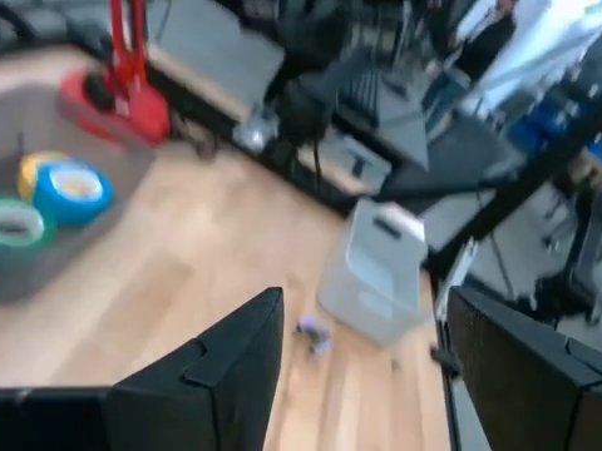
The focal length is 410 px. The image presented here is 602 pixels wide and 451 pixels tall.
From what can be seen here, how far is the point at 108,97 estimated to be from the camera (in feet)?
1.725

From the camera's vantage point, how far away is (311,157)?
77.3 centimetres

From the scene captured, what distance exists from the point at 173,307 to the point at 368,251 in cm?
35.2

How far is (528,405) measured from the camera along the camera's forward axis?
0.068 m

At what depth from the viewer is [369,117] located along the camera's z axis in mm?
961

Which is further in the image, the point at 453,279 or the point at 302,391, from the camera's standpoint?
the point at 453,279

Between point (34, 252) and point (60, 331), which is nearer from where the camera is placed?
point (34, 252)

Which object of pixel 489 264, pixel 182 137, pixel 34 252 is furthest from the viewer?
pixel 489 264

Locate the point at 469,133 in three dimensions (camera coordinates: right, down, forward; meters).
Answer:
(0.624, -0.341, 1.464)

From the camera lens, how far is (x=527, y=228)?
4091 mm

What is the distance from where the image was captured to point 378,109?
3.359 feet

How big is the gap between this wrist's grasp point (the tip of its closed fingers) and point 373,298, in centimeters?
40.1

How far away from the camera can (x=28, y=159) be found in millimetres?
413

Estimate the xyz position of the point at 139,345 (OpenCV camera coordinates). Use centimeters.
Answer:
(-14.4, 10.8, 37.1)

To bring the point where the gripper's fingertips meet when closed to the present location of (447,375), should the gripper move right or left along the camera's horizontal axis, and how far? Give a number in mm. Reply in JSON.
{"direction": "right", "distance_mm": 193}

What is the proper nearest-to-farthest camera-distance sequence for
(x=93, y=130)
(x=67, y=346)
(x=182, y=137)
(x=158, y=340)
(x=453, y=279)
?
1. (x=67, y=346)
2. (x=158, y=340)
3. (x=93, y=130)
4. (x=182, y=137)
5. (x=453, y=279)

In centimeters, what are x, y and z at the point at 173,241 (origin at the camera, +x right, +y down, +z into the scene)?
(-14.7, 1.8, 48.1)

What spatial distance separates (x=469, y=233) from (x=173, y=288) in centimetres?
50.9

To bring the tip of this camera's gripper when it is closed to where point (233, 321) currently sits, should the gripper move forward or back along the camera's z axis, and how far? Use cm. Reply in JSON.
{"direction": "back", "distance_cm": 2.4}

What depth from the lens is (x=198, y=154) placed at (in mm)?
625

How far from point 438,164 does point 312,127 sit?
2.857ft

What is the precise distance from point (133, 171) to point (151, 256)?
95mm

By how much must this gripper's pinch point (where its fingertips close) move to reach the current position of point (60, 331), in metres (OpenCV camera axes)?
(-0.215, 0.067, 0.237)

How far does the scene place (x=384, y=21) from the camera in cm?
43.9

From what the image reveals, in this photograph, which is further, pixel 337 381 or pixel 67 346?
pixel 337 381

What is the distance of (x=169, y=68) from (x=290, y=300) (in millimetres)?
492

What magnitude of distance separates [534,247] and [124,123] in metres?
4.116
